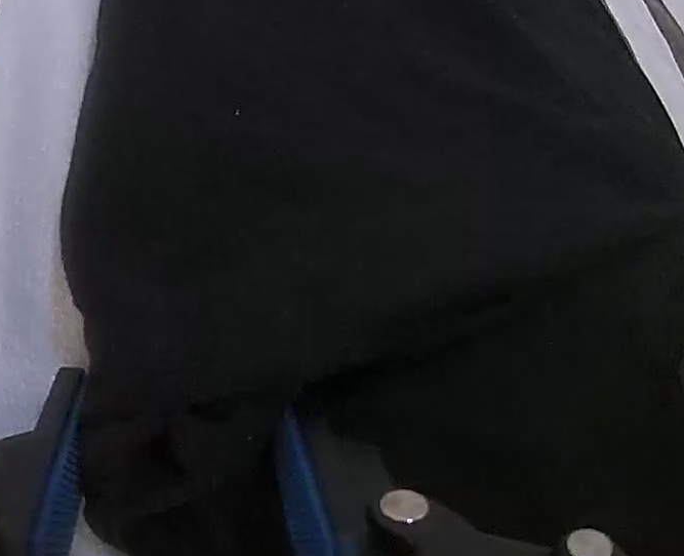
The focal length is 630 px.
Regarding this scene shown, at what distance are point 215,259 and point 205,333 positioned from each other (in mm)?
13

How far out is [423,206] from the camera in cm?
13.7

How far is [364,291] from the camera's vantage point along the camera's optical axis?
11.9 cm

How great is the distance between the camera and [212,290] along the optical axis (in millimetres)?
105

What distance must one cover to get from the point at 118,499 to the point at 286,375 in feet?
0.11

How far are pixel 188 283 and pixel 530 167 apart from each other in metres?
0.10

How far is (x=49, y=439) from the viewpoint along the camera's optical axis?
0.08 meters

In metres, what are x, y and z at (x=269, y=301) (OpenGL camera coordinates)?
(-0.013, -0.004, -0.110)

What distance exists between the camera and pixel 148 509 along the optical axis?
8.8 centimetres

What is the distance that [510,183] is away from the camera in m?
0.16

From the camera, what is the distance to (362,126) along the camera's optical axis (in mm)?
139

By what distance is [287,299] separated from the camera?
11.1cm

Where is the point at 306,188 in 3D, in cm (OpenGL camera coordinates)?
(-0.7, 1.7, -12.2)

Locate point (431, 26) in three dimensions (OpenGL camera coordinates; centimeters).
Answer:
(2.8, 6.9, -16.8)

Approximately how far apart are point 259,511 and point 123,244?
0.05 m

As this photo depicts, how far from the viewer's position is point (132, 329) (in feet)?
0.33
